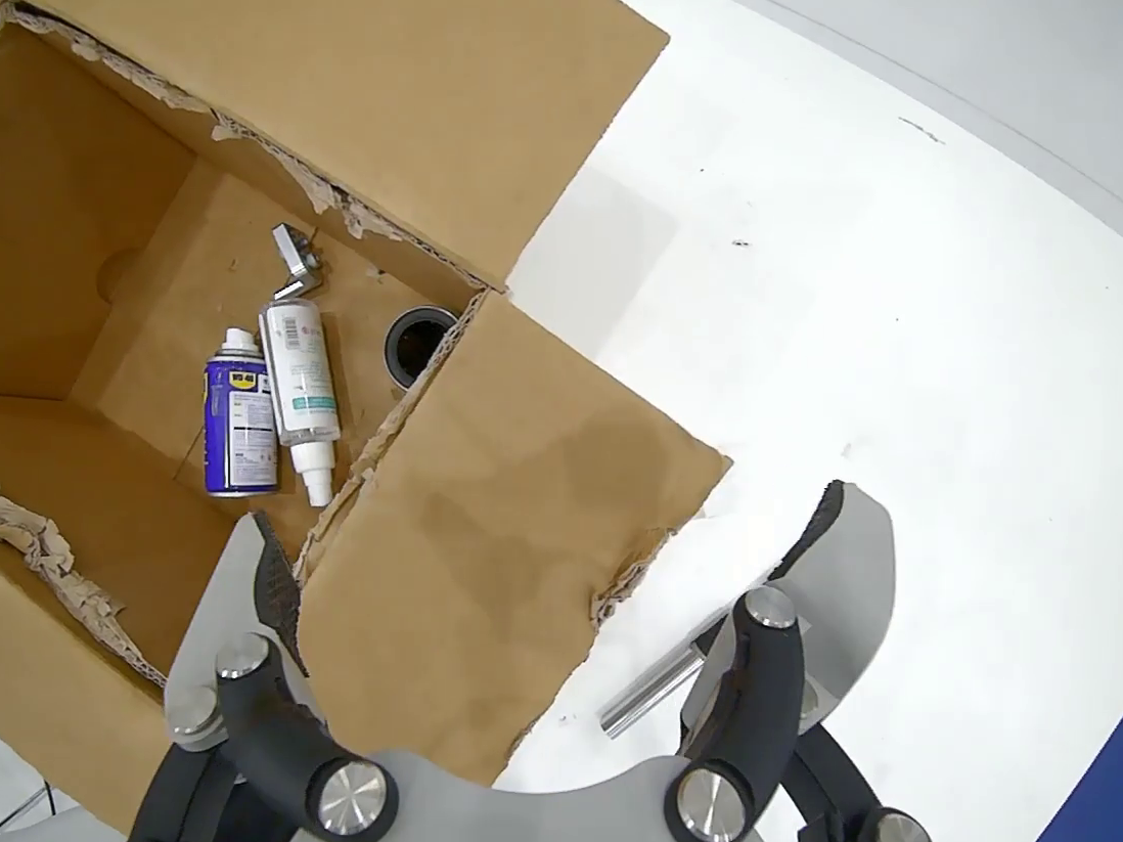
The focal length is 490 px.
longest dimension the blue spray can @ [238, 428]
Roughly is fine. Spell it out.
Eleven centimetres
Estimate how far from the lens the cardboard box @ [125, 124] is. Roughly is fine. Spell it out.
Twenty-nine centimetres
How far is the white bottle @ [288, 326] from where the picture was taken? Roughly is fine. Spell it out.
Thirty-two centimetres
